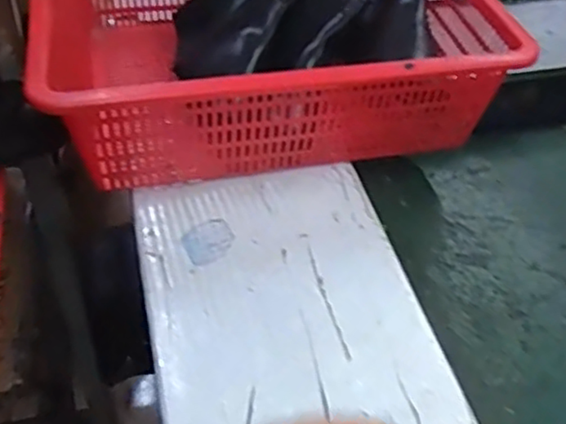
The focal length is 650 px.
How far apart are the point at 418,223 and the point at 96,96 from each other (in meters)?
0.359

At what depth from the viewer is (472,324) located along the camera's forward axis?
0.621 meters

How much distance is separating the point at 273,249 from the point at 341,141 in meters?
0.138

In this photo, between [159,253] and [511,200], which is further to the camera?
[511,200]

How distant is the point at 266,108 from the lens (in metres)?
0.600

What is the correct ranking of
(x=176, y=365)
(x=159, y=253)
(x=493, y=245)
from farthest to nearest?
(x=493, y=245), (x=159, y=253), (x=176, y=365)

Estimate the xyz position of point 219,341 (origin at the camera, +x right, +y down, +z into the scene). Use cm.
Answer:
(-5.3, 10.8, 55.8)

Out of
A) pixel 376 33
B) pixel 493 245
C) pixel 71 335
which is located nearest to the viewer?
pixel 493 245

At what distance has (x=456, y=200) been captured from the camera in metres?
0.738

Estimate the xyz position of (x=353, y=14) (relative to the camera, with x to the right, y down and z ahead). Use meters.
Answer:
(0.083, -0.235, 0.758)

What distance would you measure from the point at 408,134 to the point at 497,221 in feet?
0.464

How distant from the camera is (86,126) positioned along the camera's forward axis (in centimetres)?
56.9

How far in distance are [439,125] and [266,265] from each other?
0.782ft

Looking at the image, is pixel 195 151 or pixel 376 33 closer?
pixel 195 151

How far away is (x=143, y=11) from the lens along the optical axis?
0.857 metres

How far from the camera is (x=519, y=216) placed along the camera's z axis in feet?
2.375

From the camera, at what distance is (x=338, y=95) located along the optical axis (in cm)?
61.0

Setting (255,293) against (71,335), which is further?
(71,335)

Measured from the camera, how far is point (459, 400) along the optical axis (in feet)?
1.713

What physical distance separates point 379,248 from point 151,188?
240mm

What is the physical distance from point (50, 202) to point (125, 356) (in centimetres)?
28.1

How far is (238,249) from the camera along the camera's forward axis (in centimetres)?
62.6

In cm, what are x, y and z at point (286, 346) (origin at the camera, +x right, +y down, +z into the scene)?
(0.3, 11.2, 55.2)
